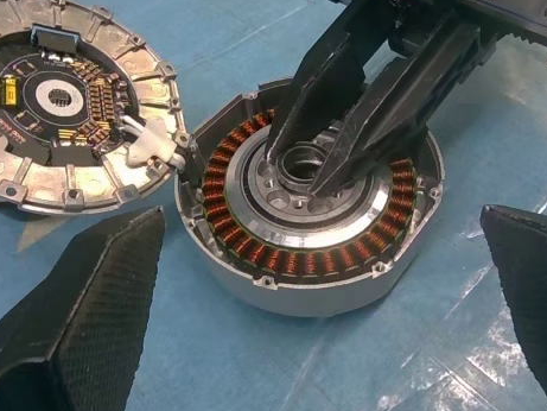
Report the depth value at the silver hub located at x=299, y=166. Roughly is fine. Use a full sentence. The picture puts the silver hub located at x=299, y=166 at a depth of 170 mm.
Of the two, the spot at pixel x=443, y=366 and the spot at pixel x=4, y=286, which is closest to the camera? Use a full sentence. Measured from the camera, the closer of the spot at pixel x=443, y=366 and the spot at pixel x=4, y=286 is the spot at pixel x=443, y=366.
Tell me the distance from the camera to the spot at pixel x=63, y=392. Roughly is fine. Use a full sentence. Along the camera's viewing axis, the spot at pixel x=63, y=392 is 62 mm out.
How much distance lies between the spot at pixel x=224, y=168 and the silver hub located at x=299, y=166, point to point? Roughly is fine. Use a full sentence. The straight-line distance between the spot at pixel x=224, y=168 and the silver hub located at x=299, y=166 is 29 mm.
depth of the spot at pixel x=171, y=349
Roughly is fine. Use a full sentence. The z-distance from the camera to the spot at pixel x=171, y=349 is 173 mm.
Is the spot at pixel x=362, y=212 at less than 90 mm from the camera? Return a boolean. False
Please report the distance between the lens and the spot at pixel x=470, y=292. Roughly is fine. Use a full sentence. The scene depth at the spot at pixel x=470, y=292 is 173 mm.
